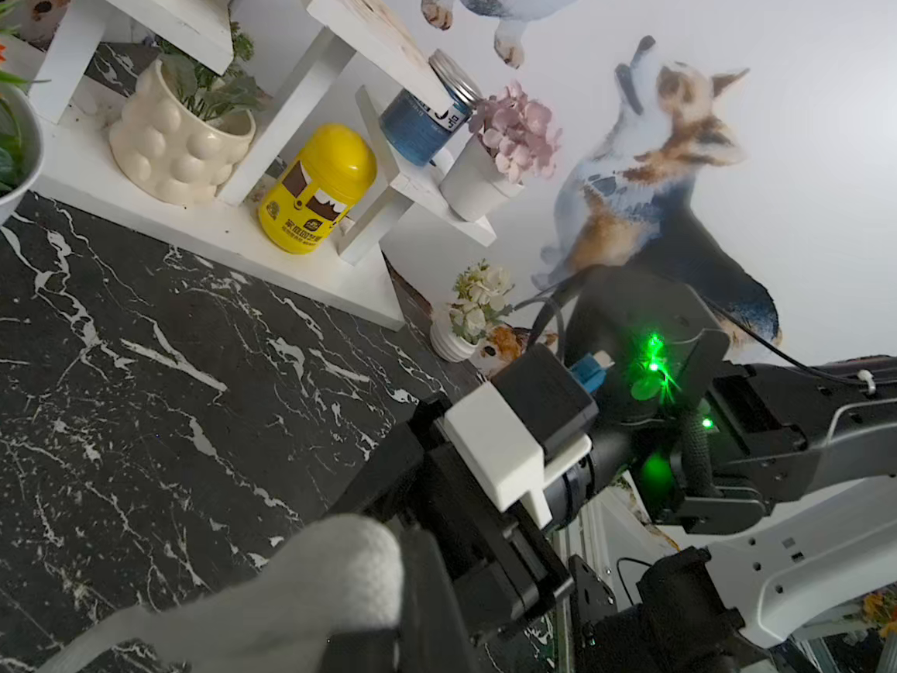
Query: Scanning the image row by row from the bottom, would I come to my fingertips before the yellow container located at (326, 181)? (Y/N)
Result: Y
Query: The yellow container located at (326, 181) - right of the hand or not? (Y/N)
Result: N
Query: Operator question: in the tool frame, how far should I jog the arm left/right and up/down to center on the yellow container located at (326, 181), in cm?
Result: left 6.9, down 6.6
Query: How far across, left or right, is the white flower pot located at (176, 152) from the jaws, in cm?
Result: left 17.9
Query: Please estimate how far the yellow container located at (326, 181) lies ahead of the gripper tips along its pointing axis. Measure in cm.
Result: 40.4
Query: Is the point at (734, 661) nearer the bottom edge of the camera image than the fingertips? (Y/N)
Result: Y
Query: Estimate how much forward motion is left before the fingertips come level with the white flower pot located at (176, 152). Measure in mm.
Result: 347
